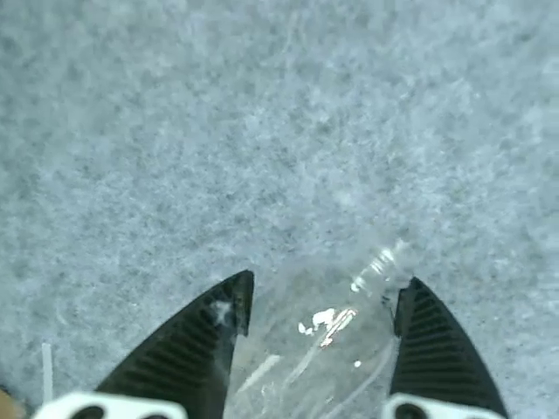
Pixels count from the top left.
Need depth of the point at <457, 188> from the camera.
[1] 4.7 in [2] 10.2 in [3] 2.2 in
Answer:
[1] 4.7 in
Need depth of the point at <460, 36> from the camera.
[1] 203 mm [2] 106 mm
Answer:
[2] 106 mm
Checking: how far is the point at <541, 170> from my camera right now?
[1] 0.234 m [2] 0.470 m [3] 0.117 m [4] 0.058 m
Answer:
[3] 0.117 m
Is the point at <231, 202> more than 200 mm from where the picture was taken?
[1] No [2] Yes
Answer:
[1] No
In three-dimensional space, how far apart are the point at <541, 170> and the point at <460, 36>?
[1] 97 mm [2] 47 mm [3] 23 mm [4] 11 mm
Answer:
[2] 47 mm
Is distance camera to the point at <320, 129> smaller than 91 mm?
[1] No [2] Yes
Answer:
[1] No
